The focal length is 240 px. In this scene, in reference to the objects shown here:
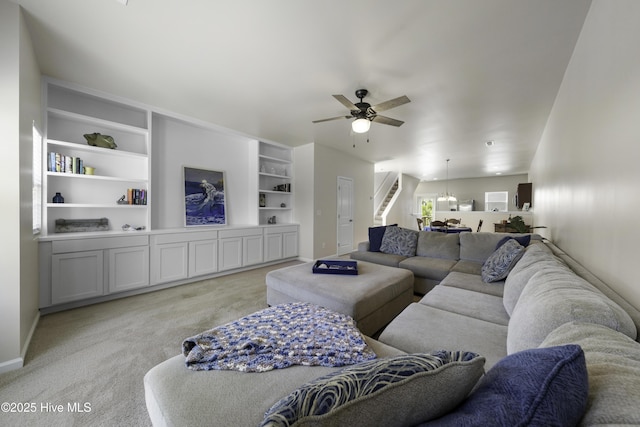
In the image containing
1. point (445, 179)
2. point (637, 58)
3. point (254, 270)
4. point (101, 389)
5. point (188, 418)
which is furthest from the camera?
point (445, 179)

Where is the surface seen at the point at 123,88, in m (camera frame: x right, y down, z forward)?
(-2.47, -1.57, 2.99)

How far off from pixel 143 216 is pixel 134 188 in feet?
1.43

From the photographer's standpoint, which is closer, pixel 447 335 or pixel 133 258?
pixel 447 335

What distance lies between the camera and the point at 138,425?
135 centimetres

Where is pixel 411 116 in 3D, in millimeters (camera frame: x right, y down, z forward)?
(1456, -1544, 3789)

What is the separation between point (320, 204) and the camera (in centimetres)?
547

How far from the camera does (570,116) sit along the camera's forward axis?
233cm

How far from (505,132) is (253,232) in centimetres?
520

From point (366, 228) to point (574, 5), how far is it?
5.73m

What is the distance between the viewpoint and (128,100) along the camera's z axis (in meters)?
3.28

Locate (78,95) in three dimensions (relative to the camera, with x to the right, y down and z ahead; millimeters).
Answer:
(-3160, -1544, 3115)

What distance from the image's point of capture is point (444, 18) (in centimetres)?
188

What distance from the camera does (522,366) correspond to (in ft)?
1.76

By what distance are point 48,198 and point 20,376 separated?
84.5 inches

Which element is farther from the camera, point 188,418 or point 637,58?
point 637,58

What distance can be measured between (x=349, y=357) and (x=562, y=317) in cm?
86

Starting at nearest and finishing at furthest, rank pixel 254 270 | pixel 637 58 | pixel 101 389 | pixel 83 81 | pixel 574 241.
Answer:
pixel 637 58 → pixel 101 389 → pixel 574 241 → pixel 83 81 → pixel 254 270

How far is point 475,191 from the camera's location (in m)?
10.6

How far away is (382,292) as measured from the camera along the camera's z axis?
7.21ft

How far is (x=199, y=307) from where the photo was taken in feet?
9.43

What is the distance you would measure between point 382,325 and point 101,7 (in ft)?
11.4
